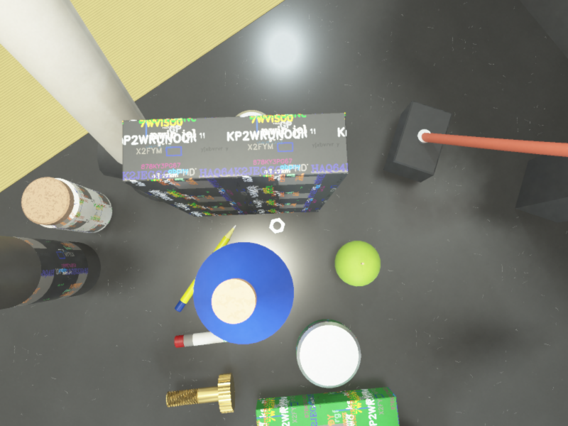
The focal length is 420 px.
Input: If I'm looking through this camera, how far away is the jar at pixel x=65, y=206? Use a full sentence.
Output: The range from the camera to the jar at pixel x=65, y=206 is 48.4 cm.
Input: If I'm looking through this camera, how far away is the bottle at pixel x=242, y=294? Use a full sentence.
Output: The range from the camera to the bottle at pixel x=242, y=294 is 29.1 cm.
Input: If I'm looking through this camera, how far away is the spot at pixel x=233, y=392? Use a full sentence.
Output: The range from the camera to the spot at pixel x=233, y=392 is 56.5 cm.
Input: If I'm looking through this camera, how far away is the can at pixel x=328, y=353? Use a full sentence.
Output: The range from the camera to the can at pixel x=328, y=353 is 55.6 cm.
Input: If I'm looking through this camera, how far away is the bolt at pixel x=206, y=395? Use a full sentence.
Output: The range from the camera to the bolt at pixel x=206, y=395 is 55.1 cm.
